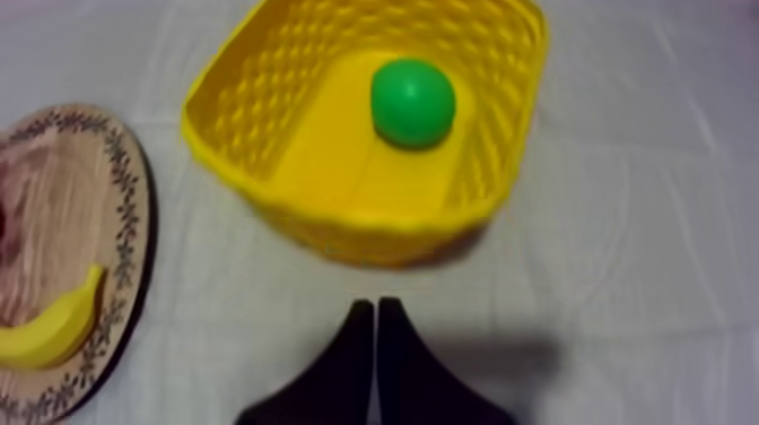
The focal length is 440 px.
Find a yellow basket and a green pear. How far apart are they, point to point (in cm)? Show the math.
Yellow basket: pixel (338, 215), depth ≈ 18.6 cm
Green pear: pixel (415, 101), depth ≈ 29.0 cm
Offset across the image ≈ 8.6 cm
Depth offset = 29.0 − 18.6 = 10.4 cm
Total distance = √(offset across the image² + depth offset²) = √(8.6² + 10.4²) = 13.5 cm
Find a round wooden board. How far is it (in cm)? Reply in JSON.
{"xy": [130, 204], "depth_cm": 28.8}
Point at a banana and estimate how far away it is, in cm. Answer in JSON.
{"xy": [52, 329], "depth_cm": 22.2}
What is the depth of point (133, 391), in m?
0.25
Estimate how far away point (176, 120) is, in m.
0.33
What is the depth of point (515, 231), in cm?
30.1
